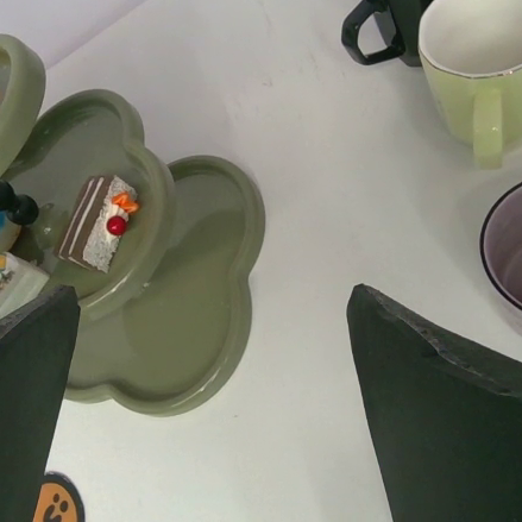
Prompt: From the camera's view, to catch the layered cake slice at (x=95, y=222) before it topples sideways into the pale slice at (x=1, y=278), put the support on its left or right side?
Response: Left

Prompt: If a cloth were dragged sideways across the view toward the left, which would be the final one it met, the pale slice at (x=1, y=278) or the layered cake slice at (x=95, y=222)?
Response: The pale slice

